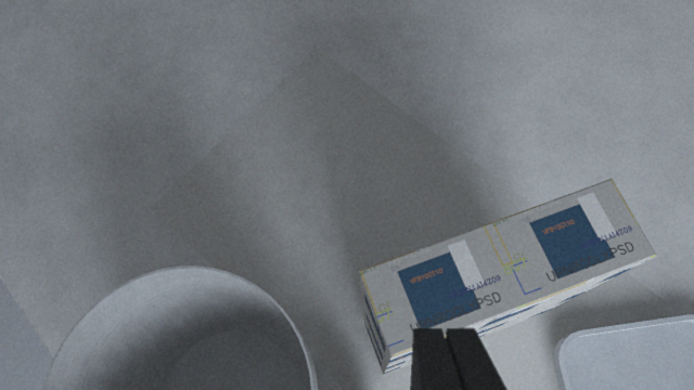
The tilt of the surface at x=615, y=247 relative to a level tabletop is 0°.
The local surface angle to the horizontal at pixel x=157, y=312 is 82°.
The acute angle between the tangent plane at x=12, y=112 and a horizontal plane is 0°.
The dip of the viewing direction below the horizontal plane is 70°.
